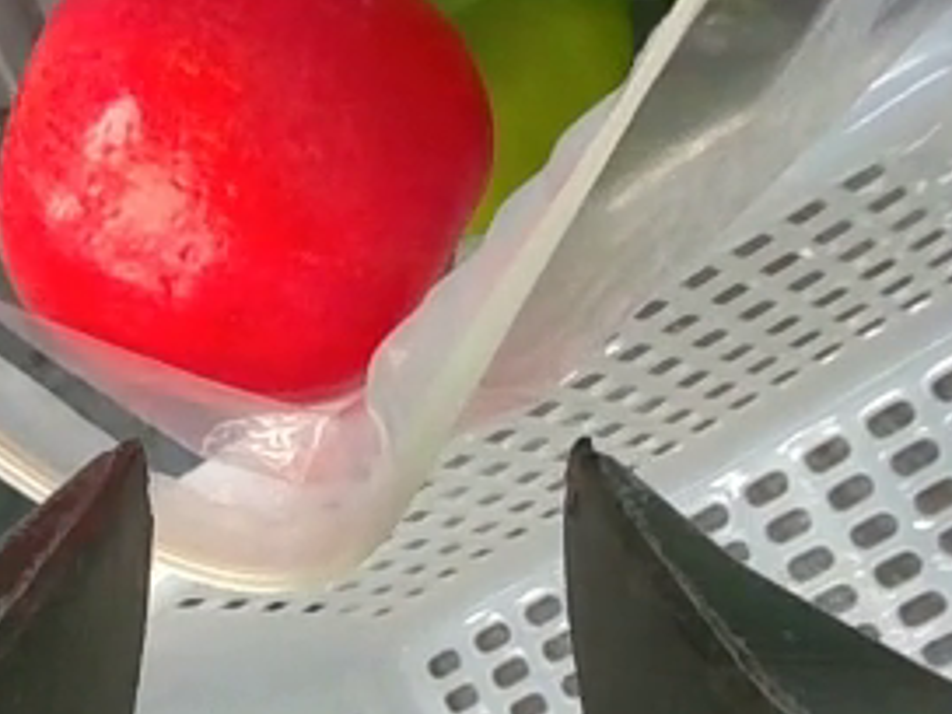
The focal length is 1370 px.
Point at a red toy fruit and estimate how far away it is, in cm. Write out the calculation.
Pixel: (246, 148)
Endpoints: (29, 64), (465, 228)
Apparent size = sqrt((465 - 29)**2 + (228 - 64)**2) = 466 px
Real size ~ 6.6 cm
Distance = focal length * real size / apparent size = 1370 * 6.6 / 466 = 19.4 cm
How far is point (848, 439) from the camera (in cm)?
30.3
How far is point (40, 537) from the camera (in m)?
0.12
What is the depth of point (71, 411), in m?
0.18
